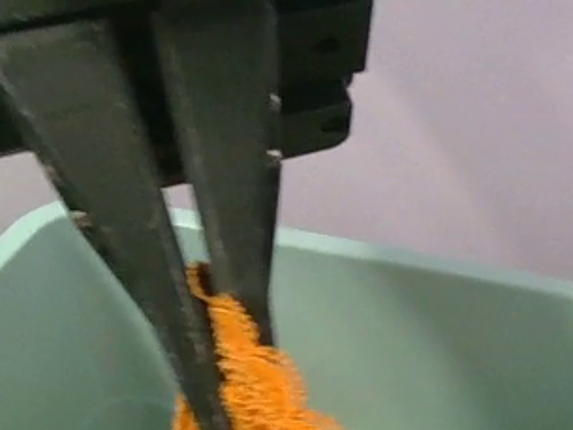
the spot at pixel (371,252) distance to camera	0.321 meters.
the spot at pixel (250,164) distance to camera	0.146 meters.
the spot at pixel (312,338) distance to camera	0.350 meters.
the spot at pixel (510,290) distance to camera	0.302 meters.
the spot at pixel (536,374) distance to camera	0.317 meters.
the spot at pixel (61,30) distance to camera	0.149 meters.
